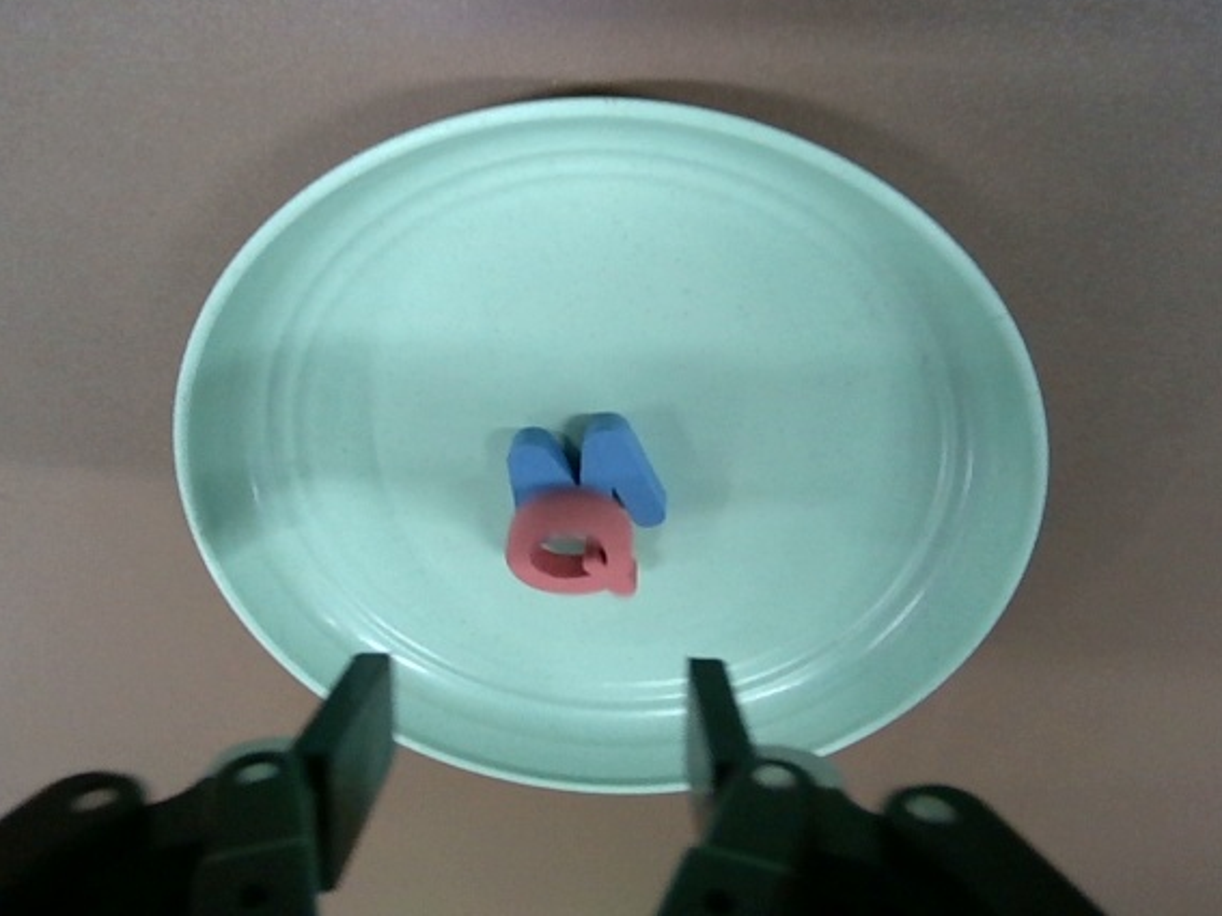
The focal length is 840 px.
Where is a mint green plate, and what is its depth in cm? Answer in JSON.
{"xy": [686, 270], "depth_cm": 18.5}
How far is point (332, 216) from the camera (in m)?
0.17
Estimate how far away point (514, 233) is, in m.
0.18
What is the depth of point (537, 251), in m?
0.18
